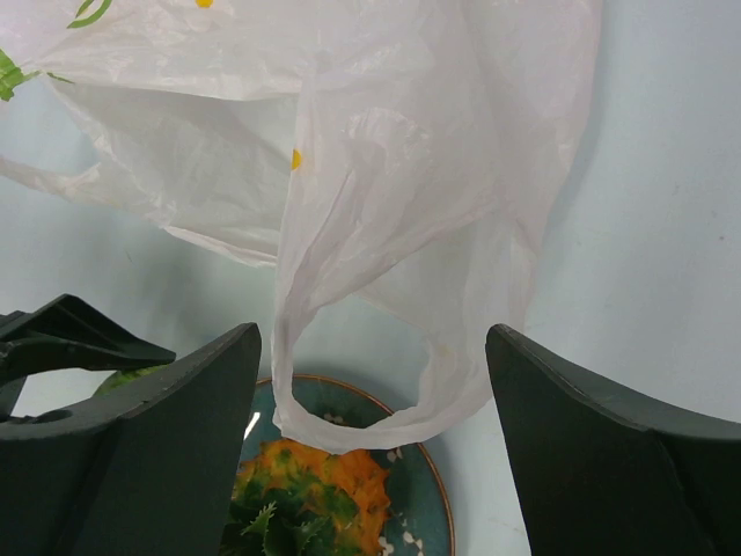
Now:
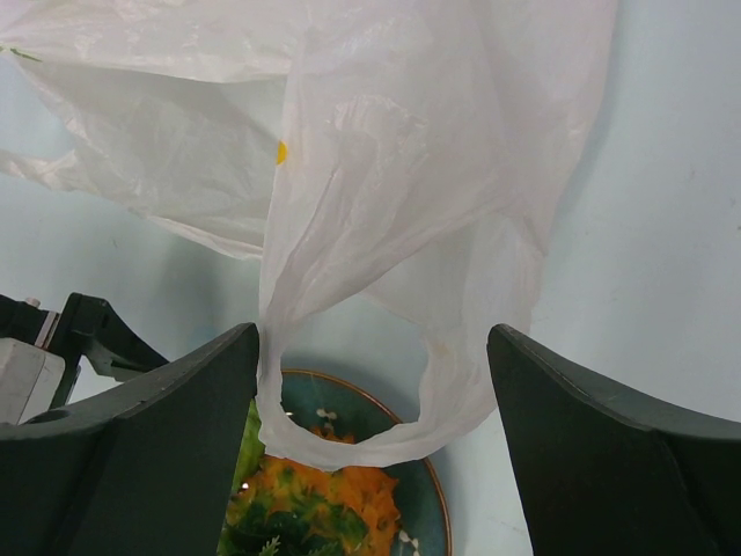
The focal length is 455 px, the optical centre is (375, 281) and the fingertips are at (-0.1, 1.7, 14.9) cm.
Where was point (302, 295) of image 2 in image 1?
[316, 288]
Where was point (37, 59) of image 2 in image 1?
[71, 81]
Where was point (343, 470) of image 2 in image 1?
[344, 455]
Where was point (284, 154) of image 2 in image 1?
[298, 161]
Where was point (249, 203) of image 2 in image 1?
[259, 215]
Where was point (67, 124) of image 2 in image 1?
[95, 141]
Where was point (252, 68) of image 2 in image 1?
[268, 88]
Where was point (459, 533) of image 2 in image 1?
[461, 533]
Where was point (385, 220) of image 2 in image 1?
[393, 220]
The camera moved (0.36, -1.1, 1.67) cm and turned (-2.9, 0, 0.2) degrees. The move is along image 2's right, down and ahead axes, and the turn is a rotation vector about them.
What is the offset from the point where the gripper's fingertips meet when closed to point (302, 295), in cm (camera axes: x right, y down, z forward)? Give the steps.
In image 1: (316, 288)
Lens distortion: small
Corrected for the turn = (316, 288) rotated by (2.9, 0, -0.2) degrees = (316, 265)
Parallax in y = 265 - 295 = -30 px
Pixels from centre = 265 - 281 = -16 px
Depth = (focal length * move down - pixels from centre * move ahead) / parallax = (455 * (-1.1) - (-16) * 1.67) / (-30) = (-500.5 - (-26.72)) / (-30) = -473.78 / (-30) = 15.8 cm
Right of the camera = (x - centre x) * depth / focal length = (302 - 375) * 15.8 / 455 = -2.5 cm
Down from the camera = (y - centre y) * depth / focal length = (295 - 281) * 15.8 / 455 = 0.5 cm
From the fingertips = (right, down, depth) - fingertips = (-2.5, 0.5, 15.8) - (-0.1, 1.7, 14.9) = (-2.4, -1.2, 0.9) cm
Would closing now pinch that exact spot? maybe
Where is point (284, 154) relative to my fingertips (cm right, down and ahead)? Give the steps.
In image 1: (298, 161)
Lens distortion: small
Corrected for the turn = (298, 161) rotated by (2.9, 0, -0.2) degrees = (296, 136)
Parallax in y = 136 - 154 = -18 px
Pixels from centre = 136 - 281 = -145 px
Depth = (focal length * move down - pixels from centre * move ahead) / parallax = (455 * (-1.1) - (-145) * 1.67) / (-18) = (-500.5 - (-242.15)) / (-18) = -258.35 / (-18) = 14.4 cm
Right of the camera = (x - centre x) * depth / focal length = (284 - 375) * 14.4 / 455 = -2.9 cm
Down from the camera = (y - centre y) * depth / focal length = (154 - 281) * 14.4 / 455 = -4.0 cm
From the fingertips = (right, down, depth) - fingertips = (-2.9, -4.0, 14.4) - (-0.1, 1.7, 14.9) = (-2.8, -5.7, -0.5) cm
Would closing now pinch that exact spot? no
